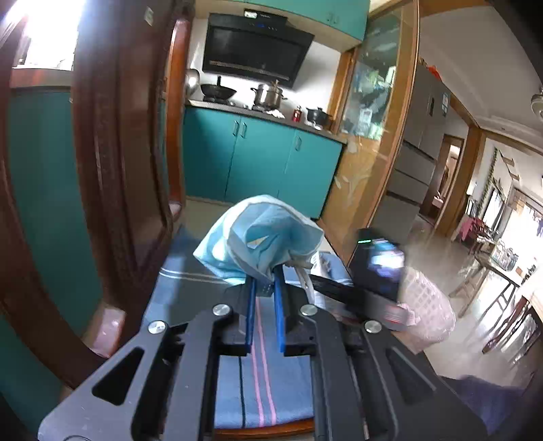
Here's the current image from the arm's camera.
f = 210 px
what's the real distance the surface at <276, 73> to the surface at <259, 168>
1. 48cm
2. 12cm
3. 98cm
4. 23cm
3
what depth is the surface at <276, 73> at
1. 74cm
2. 34cm
3. 349cm
4. 160cm
4
Range to the surface at <259, 391>?
1. 9cm
2. 4cm
3. 20cm
4. 42cm
3
I want to know how far the surface at <128, 299> is from the camera.
1. 17cm
2. 33cm
3. 9cm
4. 62cm
1
Camera-to-surface at <259, 168> range?
1. 105cm
2. 239cm
3. 158cm
4. 362cm
3
Checking: how far is the surface at <338, 128> from my camera right now?
1. 172cm
2. 89cm
1
